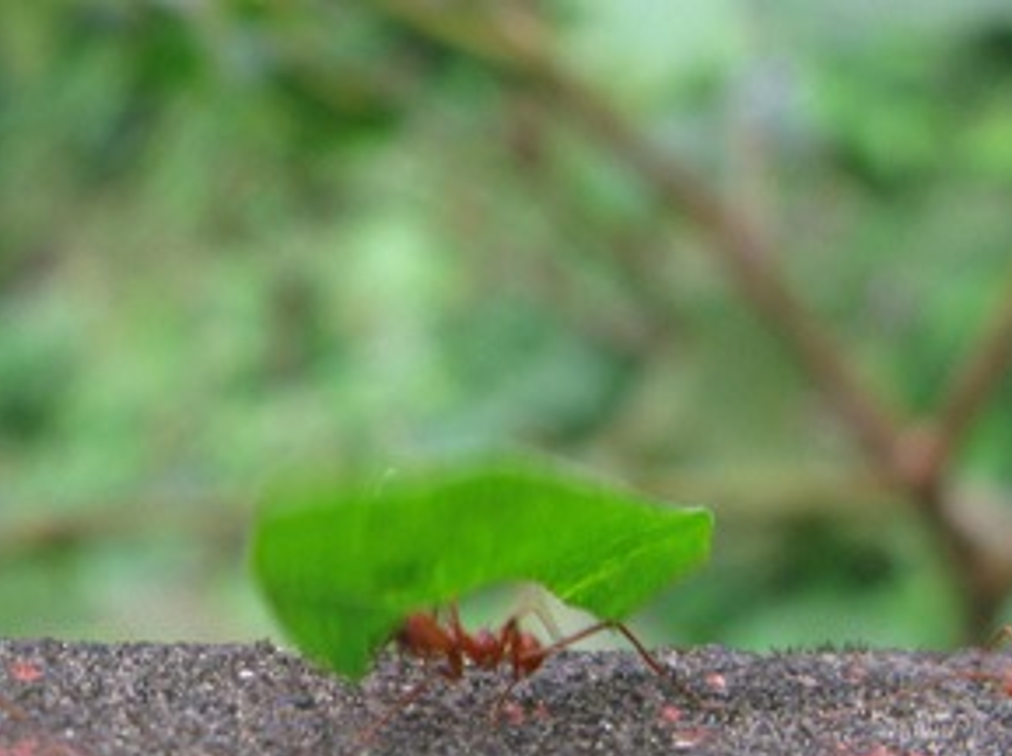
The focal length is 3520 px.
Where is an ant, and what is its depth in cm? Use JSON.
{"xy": [506, 645], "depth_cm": 15.8}
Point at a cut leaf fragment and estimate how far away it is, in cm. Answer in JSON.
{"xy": [463, 551], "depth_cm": 13.4}
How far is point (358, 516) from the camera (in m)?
0.130
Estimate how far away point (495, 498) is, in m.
0.131
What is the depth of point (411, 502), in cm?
12.9
